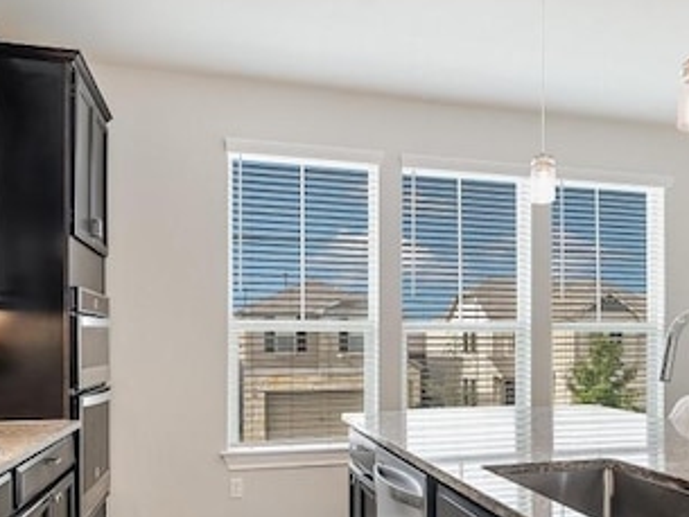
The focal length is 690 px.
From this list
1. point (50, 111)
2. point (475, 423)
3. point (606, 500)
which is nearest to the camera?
point (606, 500)

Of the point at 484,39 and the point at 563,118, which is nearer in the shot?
the point at 484,39

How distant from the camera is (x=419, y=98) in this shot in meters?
4.57

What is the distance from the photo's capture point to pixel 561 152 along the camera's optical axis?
4.83m

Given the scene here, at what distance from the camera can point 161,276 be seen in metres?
4.14

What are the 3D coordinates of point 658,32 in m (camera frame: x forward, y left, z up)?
(3.51, -1.60, 1.13)

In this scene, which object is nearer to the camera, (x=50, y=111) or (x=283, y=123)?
(x=50, y=111)

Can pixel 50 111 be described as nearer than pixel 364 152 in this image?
Yes

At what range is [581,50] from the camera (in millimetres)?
3776

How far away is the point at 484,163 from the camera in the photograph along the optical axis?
464 cm

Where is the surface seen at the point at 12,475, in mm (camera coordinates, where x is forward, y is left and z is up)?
(2250, 1031, -693)

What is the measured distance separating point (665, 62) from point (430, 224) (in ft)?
5.49

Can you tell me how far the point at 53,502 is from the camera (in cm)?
267

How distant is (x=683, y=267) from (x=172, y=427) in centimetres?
375

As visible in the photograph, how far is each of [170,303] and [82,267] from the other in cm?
79

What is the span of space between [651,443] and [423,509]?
803mm

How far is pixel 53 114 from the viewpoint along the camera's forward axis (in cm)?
323

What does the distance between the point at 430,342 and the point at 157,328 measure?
1693 millimetres

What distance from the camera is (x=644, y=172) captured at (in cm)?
496

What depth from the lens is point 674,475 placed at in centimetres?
161

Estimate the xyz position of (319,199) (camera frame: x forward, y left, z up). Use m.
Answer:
(4.44, 0.13, 0.34)

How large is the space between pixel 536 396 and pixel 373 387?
118 cm

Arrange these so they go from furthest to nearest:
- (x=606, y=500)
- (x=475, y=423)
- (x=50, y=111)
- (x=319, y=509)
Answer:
(x=319, y=509)
(x=50, y=111)
(x=475, y=423)
(x=606, y=500)
